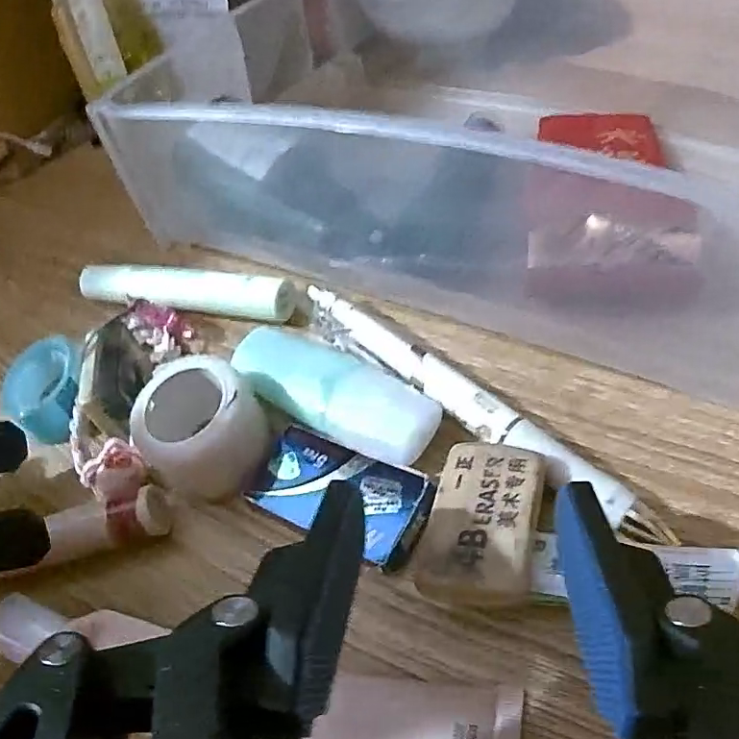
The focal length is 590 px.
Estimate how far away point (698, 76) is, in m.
0.232
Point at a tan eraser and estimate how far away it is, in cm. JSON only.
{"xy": [483, 522], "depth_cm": 13.1}
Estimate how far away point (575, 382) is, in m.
0.177
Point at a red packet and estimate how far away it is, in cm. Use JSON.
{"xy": [602, 137], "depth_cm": 24.8}
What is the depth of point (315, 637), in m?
0.076
